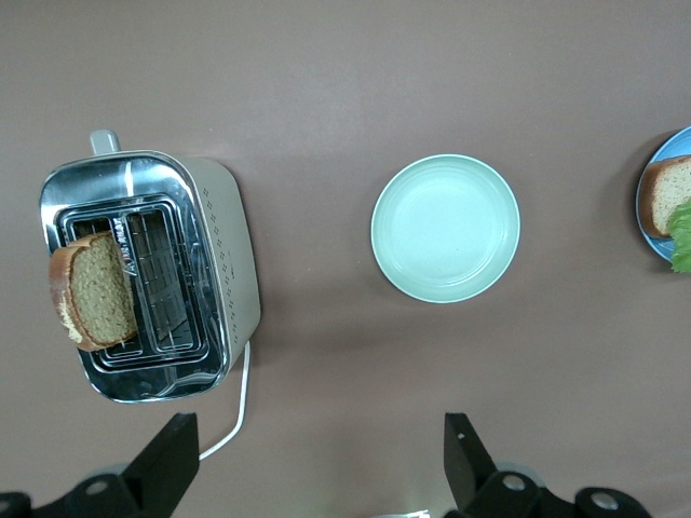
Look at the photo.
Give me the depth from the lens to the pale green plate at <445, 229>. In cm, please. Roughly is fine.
The camera is 57cm from the pale green plate at <445, 229>.
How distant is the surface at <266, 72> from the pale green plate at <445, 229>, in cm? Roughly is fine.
It's about 31cm.
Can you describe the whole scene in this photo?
A shiny toaster with a slice of bread sticking out of one slot sits on the left of a plain greyish-brown surface, with an empty pale plate near the middle. At the right edge is a partly visible blue plate with bread and a green leaf on it. Two black gripper parts reach in from the bottom.
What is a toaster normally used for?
It is used to brown and crisp slices of bread with heat.
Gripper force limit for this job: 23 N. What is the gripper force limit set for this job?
23 N
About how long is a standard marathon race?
A standard marathon is about 42.2 kilometres long.
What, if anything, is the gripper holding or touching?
Nothing that can be seen.
